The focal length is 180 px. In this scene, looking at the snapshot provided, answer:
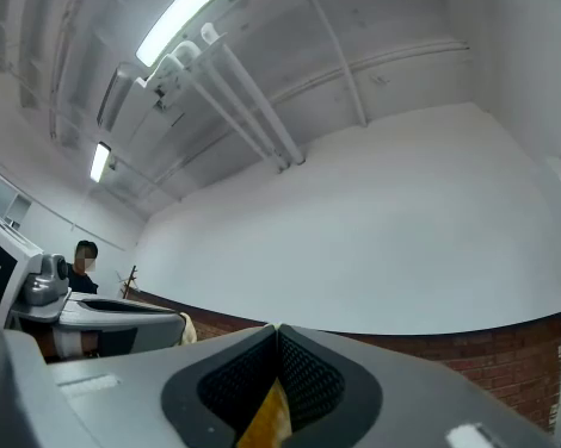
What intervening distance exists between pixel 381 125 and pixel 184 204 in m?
2.90

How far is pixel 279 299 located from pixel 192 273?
1.10 metres

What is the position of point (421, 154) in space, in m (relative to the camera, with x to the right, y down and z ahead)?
(0.976, -0.500, 1.025)

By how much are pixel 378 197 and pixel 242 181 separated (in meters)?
1.49

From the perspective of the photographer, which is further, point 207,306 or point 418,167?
point 207,306

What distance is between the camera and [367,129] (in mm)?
1434

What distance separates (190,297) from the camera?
1.54 m

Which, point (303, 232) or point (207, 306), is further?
point (207, 306)

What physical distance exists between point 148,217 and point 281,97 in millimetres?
3987

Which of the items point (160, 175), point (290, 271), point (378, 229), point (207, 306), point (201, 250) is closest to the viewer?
point (378, 229)

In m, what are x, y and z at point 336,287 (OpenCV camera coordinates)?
(0.306, 0.348, 0.923)

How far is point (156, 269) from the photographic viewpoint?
2.22m

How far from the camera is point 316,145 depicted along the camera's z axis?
1.67 m

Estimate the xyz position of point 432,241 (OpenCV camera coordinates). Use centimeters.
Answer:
(78.2, 7.7, 75.9)

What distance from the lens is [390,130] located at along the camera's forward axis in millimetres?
1283

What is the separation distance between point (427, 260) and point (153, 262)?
10.599 ft

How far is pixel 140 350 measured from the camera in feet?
0.32

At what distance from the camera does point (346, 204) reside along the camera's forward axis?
1.16 metres

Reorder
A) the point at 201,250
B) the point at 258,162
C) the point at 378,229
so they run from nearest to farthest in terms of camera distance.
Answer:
the point at 378,229
the point at 201,250
the point at 258,162

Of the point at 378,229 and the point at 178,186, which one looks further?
the point at 178,186

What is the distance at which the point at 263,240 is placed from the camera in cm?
139.7

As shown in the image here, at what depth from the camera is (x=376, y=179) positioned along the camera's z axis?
113.0 cm

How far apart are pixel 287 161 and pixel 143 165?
2.40 metres
